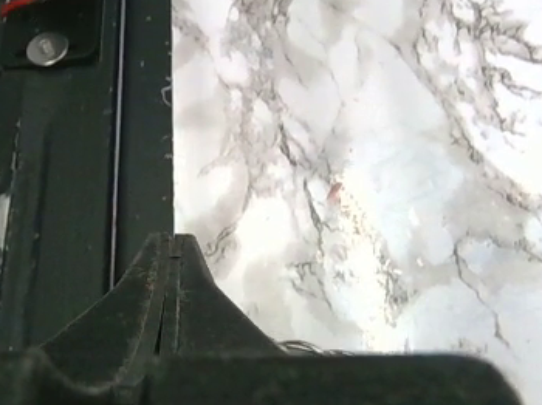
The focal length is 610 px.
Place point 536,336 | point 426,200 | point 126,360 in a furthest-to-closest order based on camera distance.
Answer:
point 426,200, point 536,336, point 126,360

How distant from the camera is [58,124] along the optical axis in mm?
378

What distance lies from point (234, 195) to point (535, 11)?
8.95 inches

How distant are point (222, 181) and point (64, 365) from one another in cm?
28.2

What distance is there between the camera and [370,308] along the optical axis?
0.315 meters

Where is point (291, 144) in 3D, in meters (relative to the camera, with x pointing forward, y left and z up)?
(0.362, -0.012, 0.035)

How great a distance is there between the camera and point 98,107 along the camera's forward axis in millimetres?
384

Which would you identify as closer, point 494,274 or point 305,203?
point 494,274

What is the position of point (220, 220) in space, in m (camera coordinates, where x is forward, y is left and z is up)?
(0.342, 0.029, -0.010)

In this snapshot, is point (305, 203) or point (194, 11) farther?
point (194, 11)

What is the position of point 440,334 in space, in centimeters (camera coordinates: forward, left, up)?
(30.8, -8.1, -6.3)

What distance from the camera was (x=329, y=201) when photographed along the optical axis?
344 millimetres

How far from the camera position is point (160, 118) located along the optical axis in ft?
1.248

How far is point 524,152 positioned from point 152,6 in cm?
26.3

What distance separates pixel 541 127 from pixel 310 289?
163 millimetres

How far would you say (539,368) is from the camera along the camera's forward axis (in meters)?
0.299

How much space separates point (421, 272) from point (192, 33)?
21.7 centimetres

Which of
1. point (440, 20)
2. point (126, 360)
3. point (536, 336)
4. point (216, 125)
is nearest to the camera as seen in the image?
point (126, 360)

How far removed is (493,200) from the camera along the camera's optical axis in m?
0.340

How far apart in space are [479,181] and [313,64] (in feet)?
0.404

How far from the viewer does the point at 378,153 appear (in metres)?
0.357

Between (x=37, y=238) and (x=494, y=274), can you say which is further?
(x=37, y=238)

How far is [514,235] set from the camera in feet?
1.082
